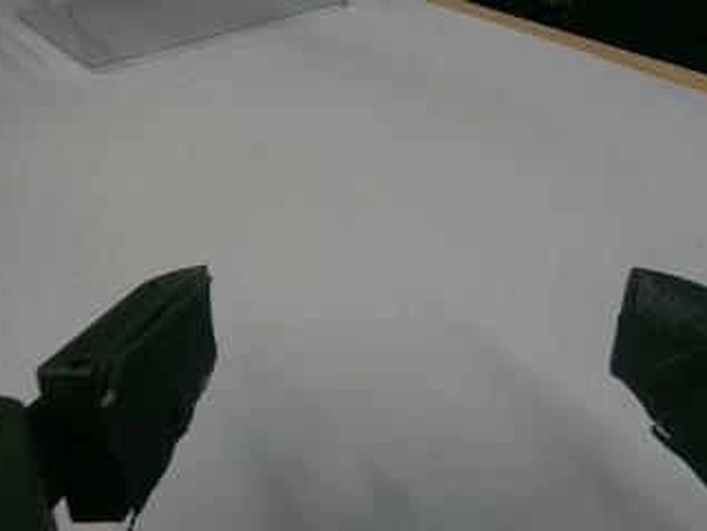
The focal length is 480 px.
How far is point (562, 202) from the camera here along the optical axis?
24.1 cm

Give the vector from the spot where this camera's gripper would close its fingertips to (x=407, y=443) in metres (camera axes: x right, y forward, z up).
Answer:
(0.006, 0.040, -0.050)

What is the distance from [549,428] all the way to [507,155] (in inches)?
6.46

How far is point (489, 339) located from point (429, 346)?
0.92 inches

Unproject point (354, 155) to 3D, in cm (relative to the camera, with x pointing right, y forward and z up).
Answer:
(0.1, 26.8, 6.1)

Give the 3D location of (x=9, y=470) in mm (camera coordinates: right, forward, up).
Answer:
(-37, 53, -22)

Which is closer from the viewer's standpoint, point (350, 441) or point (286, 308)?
point (350, 441)

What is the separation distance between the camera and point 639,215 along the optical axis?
23.4 cm

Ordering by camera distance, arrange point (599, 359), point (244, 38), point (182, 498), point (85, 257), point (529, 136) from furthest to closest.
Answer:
point (244, 38), point (529, 136), point (85, 257), point (599, 359), point (182, 498)

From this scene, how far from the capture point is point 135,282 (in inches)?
7.81

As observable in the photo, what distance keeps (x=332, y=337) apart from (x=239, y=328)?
35 mm

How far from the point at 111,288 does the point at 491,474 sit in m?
0.158

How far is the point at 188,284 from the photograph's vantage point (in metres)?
0.083

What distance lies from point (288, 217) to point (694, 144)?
24.5 centimetres

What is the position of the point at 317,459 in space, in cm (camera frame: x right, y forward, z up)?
(-1.1, 14.8, -6.0)

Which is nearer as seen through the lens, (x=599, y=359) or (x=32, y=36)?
(x=599, y=359)

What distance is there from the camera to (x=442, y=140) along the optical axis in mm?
281

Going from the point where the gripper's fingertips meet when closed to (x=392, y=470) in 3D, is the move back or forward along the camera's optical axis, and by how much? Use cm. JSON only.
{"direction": "forward", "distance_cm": 3.4}

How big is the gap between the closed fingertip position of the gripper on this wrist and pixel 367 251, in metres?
0.103

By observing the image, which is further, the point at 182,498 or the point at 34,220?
the point at 34,220

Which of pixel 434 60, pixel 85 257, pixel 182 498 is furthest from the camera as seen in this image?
pixel 434 60

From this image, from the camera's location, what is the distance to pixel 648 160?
269mm

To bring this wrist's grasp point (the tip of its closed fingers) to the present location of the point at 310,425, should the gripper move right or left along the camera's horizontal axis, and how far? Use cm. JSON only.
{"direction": "left", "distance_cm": 2.5}

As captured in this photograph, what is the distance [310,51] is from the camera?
14.56 inches

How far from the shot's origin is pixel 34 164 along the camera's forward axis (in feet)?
0.843

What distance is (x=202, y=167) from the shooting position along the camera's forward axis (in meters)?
0.259

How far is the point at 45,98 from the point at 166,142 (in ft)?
0.344
